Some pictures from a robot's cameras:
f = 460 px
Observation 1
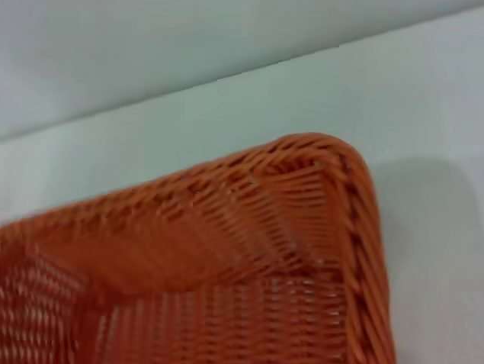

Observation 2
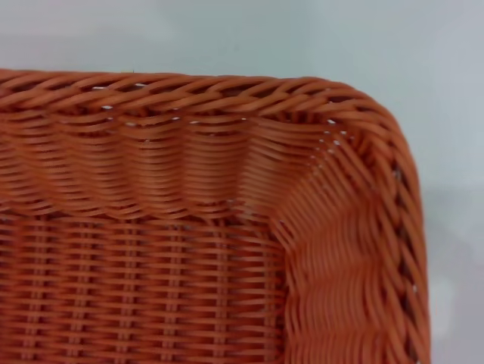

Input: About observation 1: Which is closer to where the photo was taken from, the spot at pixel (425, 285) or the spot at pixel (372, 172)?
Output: The spot at pixel (425, 285).
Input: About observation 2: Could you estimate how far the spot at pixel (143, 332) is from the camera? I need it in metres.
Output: 0.246 metres.
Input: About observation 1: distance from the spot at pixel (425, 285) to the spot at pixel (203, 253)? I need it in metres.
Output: 0.157 metres.
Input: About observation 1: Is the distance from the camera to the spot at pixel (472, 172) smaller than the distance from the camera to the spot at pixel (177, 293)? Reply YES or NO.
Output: YES.
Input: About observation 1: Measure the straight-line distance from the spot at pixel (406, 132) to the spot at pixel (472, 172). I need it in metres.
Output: 0.061 metres.
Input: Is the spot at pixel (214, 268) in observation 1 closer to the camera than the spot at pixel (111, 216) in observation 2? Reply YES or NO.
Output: NO.
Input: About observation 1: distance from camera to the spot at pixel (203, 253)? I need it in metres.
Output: 0.348 metres.
